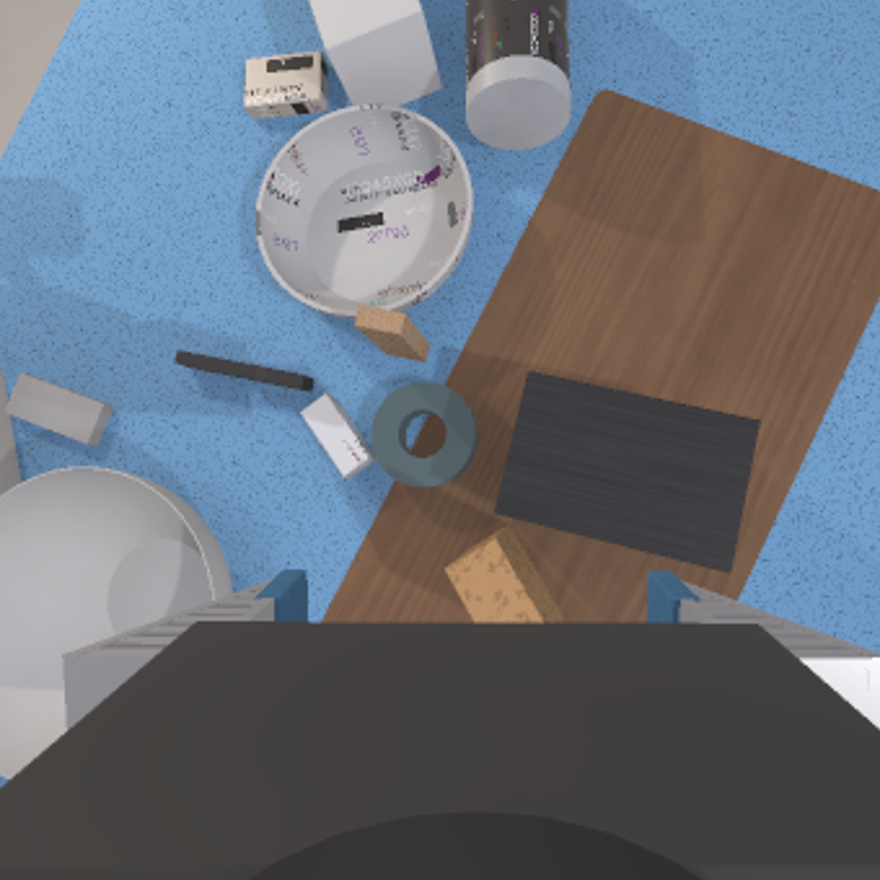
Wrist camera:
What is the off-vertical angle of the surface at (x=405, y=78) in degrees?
0 degrees
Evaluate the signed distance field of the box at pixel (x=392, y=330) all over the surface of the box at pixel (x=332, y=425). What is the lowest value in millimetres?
47 millimetres
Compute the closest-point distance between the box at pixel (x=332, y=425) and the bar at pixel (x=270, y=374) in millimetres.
14 millimetres
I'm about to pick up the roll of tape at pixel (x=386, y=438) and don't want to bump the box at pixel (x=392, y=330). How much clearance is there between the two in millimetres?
17 millimetres
